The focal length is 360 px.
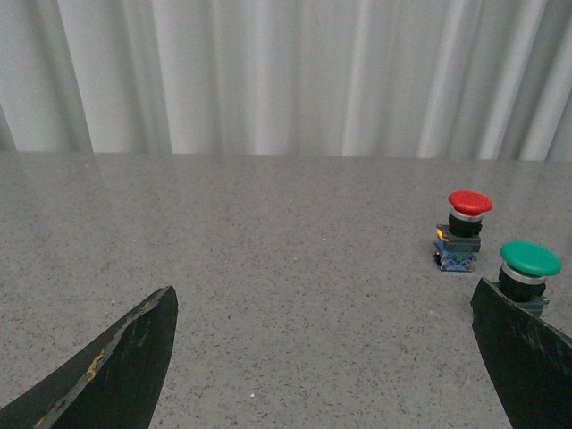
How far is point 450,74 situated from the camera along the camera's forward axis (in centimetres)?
58.6

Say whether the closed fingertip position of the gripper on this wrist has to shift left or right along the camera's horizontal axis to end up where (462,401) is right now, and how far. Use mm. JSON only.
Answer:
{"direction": "right", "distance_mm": 110}

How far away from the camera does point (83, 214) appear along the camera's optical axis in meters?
0.46

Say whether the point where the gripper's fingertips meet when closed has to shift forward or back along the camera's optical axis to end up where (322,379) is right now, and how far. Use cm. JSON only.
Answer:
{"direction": "forward", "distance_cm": 15.0}

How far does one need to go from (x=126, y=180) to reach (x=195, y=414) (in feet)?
1.35

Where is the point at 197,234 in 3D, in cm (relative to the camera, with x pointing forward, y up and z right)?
(41.5, -1.7, -10.2)

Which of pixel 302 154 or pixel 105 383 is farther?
pixel 302 154

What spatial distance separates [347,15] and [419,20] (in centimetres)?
11.5

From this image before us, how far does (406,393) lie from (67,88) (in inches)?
28.30

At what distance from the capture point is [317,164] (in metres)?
0.62

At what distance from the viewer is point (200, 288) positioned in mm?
334

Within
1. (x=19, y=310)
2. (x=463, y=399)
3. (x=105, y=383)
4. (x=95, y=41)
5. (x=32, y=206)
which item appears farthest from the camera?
(x=95, y=41)

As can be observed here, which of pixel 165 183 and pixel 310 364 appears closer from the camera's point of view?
pixel 310 364

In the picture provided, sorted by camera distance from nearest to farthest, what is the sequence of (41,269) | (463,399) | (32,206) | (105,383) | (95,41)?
(105,383) → (463,399) → (41,269) → (32,206) → (95,41)

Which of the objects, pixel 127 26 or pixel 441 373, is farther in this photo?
pixel 127 26

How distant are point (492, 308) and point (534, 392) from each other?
0.79 inches

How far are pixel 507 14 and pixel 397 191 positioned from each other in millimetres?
338

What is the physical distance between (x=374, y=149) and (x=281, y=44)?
0.25 meters

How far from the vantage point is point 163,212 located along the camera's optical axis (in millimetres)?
462

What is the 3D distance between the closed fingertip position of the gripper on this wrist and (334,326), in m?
0.21

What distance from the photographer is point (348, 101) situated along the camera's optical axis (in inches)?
24.19

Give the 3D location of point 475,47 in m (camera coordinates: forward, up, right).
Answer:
(0.581, 0.283, 0.311)

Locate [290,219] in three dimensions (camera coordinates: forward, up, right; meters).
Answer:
(0.449, 0.000, 0.007)

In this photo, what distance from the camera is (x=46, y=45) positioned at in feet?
2.00

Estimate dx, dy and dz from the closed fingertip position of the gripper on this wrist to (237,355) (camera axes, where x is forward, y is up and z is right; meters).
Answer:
(0.168, -0.081, -0.045)

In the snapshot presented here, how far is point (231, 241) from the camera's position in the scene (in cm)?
40.3

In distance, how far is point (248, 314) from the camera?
306 millimetres
